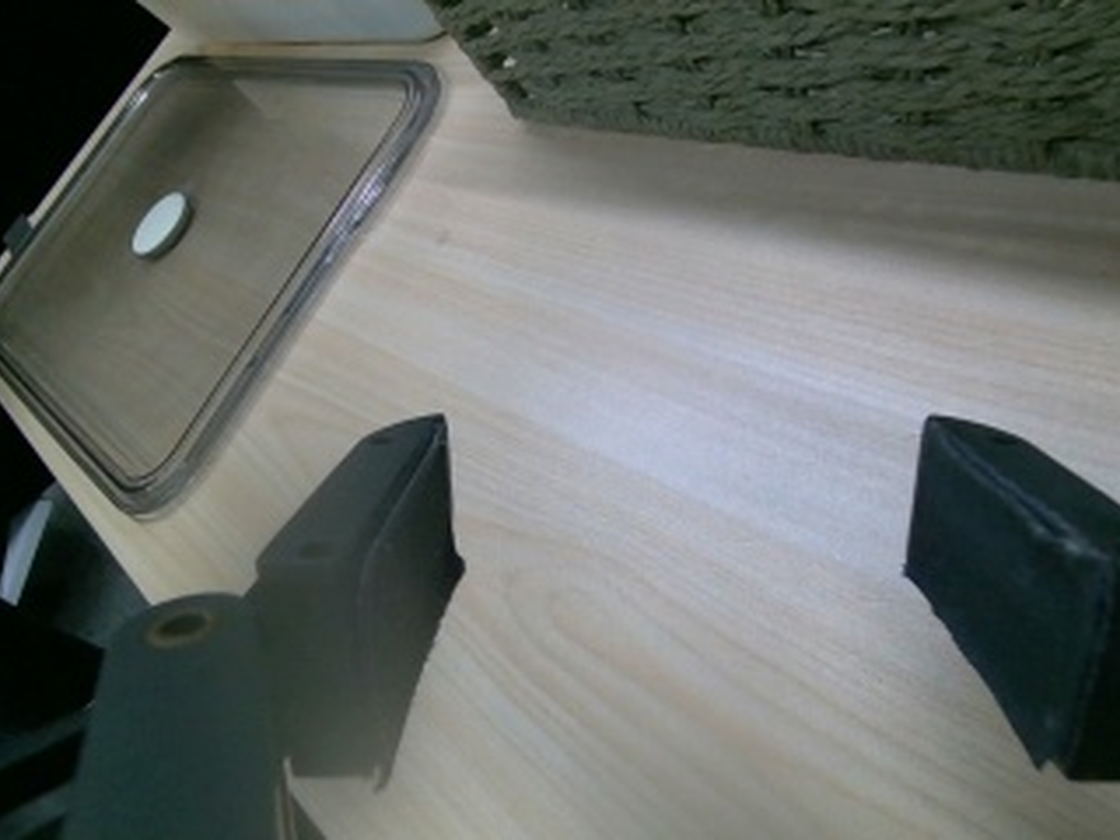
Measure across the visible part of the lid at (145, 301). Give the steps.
True span ≈ 20.3 cm
Opposite edges: (56, 434), (305, 65)
Span in the image = √((305 − 56)² + (434 − 65)²) = 445 px
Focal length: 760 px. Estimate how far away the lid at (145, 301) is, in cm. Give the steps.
Distance = focal length × true span / span in the image = 760 × 20.3 / 445 = 34.7 cm
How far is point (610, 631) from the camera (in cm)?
16.1
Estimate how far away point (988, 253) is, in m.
0.154
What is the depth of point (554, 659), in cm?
16.4
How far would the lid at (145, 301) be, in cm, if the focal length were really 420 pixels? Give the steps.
Distance = focal length × true span / span in the image = 420 × 20.3 / 445 = 19.2 cm
